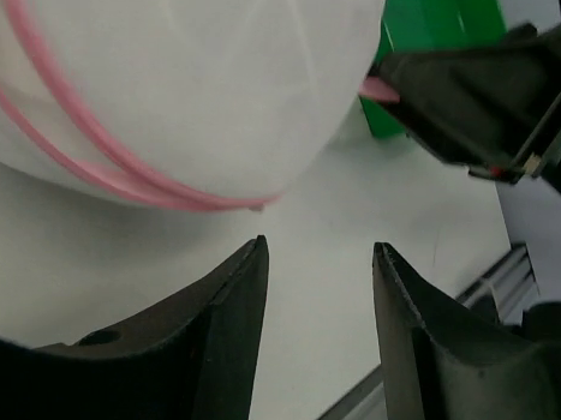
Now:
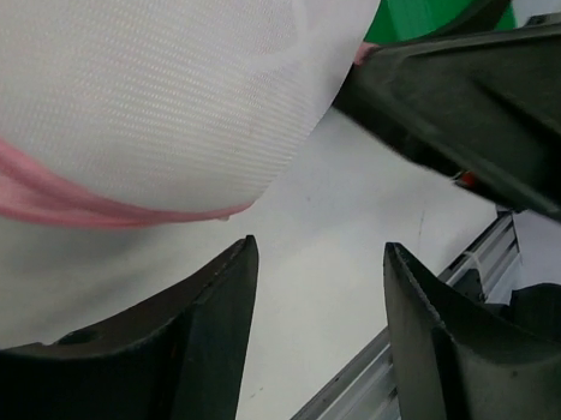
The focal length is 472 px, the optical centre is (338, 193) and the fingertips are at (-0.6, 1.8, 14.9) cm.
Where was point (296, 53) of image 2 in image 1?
[307, 86]
